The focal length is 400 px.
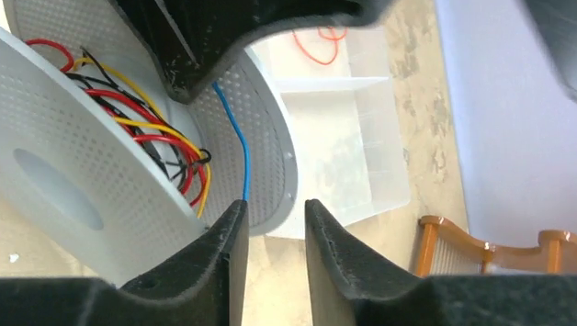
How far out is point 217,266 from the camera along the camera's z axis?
0.084 metres

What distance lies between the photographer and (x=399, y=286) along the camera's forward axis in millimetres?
70

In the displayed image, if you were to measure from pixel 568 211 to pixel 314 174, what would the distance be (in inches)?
15.46

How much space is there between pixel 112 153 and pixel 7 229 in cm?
19.4

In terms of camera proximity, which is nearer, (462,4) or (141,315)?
(141,315)

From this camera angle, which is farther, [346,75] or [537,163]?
[537,163]

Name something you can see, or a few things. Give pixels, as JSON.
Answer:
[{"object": "blue cable", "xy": [246, 155]}]

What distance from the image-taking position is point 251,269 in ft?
1.257

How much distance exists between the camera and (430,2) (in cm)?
64.0

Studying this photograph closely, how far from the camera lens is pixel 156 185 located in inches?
5.27

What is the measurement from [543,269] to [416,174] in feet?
0.621

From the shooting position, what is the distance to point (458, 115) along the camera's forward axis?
66.5 cm

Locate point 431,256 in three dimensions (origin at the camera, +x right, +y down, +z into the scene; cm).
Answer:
(19.0, 12.5, 53.2)

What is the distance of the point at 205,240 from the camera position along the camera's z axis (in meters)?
0.101

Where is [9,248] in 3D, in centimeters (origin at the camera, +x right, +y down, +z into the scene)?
(-19.0, 5.8, 26.5)

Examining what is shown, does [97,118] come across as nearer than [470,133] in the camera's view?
Yes

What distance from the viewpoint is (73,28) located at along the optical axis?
182mm

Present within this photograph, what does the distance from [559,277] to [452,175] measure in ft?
2.106
